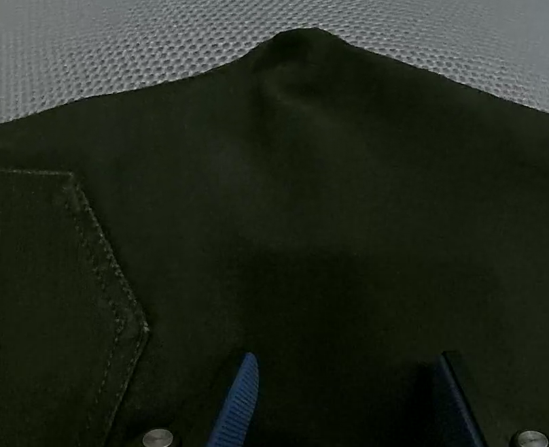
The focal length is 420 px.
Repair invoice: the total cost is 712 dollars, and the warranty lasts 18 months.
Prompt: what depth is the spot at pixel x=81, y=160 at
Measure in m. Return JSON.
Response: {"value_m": 0.151}

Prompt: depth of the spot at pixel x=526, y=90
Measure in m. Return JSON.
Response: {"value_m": 0.201}

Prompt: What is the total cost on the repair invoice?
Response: 712 dollars

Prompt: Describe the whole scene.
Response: A very dark piece of fabric, with a stitched pocket-like shape at the left, covers most of the view and rises to a small peak at its top edge. Behind it is a grey, textured surface. Two blue gripper fingers reach in from the bottom, with round metal-looking pieces near the lower edge.

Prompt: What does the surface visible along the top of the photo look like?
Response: Grey with a bumpy texture

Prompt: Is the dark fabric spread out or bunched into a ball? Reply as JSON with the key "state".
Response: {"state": "spread out"}

